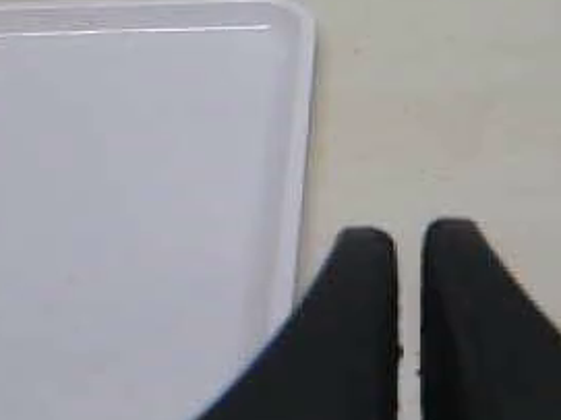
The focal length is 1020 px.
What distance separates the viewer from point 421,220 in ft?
1.275

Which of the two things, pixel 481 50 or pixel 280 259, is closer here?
pixel 280 259

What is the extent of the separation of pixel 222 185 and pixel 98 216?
0.049 m

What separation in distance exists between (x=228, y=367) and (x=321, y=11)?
219 mm

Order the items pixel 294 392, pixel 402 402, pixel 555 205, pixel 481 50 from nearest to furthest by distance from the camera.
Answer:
pixel 294 392, pixel 402 402, pixel 555 205, pixel 481 50

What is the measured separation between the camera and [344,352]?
3.44 inches

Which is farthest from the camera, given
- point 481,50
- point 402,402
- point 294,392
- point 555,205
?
point 481,50

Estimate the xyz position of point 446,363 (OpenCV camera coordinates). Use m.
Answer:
(0.015, 0.014, 0.094)

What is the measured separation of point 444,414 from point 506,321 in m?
0.012

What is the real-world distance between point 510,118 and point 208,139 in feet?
0.423

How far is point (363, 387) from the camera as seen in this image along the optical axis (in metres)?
0.082

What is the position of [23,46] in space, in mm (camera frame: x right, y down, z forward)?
(-125, -80, 504)

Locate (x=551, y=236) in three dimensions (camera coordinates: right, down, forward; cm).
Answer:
(10.0, 1.0, 37.5)

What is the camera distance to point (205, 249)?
0.389 m

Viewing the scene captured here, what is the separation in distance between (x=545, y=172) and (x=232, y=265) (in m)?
0.128

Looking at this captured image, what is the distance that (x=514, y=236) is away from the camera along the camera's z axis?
0.377m

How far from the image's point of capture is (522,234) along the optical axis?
37.8 cm

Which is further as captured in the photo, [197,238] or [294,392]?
[197,238]

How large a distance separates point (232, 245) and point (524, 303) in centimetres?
29.7

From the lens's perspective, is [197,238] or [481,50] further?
[481,50]

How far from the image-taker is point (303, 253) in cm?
38.2

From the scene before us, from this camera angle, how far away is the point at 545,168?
1.321 ft

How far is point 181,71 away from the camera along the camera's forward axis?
1.564ft
